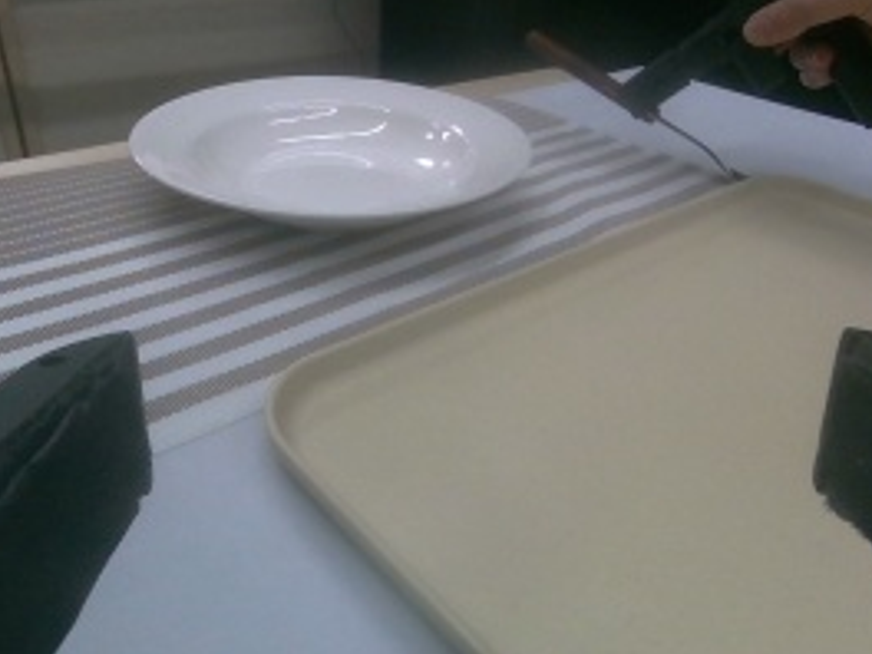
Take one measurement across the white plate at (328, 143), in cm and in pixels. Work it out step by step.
True size ≈ 20.5 cm
Opposite edges: (130, 151), (530, 151)
Size in the image = 530 − 130 = 400 px
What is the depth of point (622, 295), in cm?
32.2
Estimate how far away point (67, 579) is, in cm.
7.2
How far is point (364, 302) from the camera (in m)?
0.310
